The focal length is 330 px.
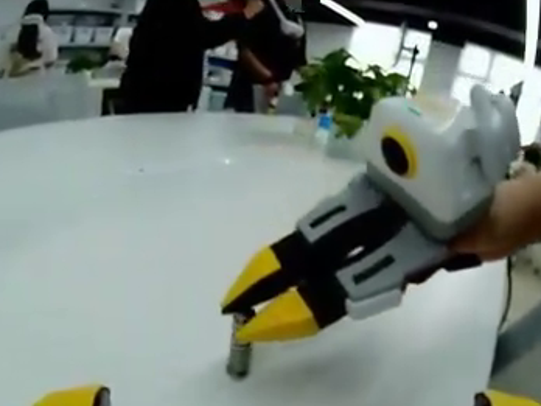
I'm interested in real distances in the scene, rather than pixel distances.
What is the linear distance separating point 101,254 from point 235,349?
7.74 inches

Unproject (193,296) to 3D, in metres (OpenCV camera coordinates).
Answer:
(-0.070, 0.082, 0.283)

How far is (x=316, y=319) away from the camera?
0.558 feet

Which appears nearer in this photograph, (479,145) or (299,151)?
(479,145)

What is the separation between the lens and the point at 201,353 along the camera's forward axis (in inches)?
8.74

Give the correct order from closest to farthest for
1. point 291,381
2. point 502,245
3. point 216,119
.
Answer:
point 502,245 < point 291,381 < point 216,119

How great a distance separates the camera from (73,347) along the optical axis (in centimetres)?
19.6

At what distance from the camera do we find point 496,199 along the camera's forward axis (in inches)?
7.03

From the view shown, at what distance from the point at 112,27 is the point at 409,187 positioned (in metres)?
5.455

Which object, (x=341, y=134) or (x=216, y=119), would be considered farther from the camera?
(x=216, y=119)

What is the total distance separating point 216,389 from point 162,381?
0.124 ft

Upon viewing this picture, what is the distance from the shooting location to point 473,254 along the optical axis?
18.6 centimetres

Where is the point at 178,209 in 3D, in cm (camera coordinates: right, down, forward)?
(-12.9, 0.7, 44.8)

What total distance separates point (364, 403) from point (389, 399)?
2.2cm

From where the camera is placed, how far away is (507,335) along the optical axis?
0.288 meters

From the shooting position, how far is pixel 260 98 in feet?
5.313

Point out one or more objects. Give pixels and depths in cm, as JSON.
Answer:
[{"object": "spring", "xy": [240, 355], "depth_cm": 20.2}]

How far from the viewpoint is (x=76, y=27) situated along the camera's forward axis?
375.7 centimetres
